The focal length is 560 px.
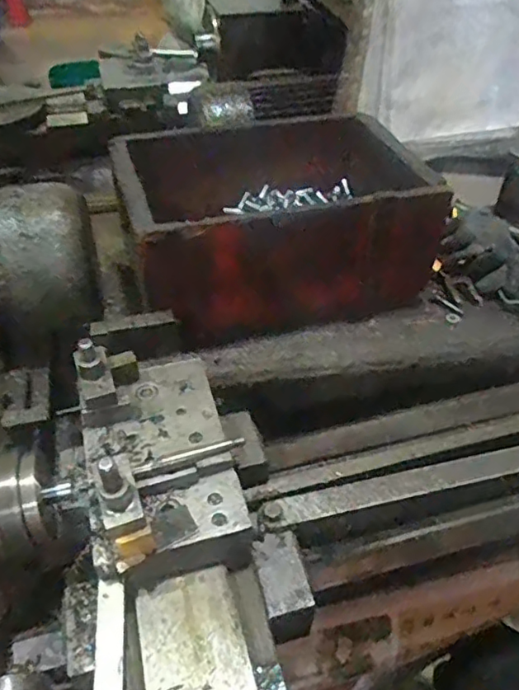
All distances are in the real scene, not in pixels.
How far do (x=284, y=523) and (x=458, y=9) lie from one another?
772 mm

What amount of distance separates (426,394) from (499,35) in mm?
558

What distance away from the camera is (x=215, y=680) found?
37.3 centimetres

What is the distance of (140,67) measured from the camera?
117.3 centimetres

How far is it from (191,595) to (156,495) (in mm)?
77

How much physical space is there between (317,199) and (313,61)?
26.15 inches

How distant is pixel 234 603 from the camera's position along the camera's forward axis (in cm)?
41.1

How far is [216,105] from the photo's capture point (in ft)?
2.95

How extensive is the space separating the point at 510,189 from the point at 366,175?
24.2 cm

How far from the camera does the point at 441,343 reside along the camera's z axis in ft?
2.31

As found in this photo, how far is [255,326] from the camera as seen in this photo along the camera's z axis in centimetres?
69.5

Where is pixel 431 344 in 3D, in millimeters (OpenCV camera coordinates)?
(215, -1, 702)

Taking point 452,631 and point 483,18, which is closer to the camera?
point 452,631

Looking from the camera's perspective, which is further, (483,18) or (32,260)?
(483,18)

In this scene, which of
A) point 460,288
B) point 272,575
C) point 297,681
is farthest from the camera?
point 460,288

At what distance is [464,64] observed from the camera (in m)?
0.85

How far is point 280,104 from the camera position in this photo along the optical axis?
35.12 inches

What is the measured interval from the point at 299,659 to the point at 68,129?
1.09m

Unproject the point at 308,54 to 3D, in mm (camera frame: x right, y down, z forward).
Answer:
(112, -670, 1299)

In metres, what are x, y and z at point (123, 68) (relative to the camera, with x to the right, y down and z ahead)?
(-0.284, -0.576, 1.174)

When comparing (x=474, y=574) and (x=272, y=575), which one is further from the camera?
(x=474, y=574)

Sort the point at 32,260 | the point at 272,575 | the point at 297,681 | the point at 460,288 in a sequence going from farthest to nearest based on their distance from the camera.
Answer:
the point at 460,288, the point at 32,260, the point at 297,681, the point at 272,575

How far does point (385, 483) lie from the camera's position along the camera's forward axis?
490 millimetres
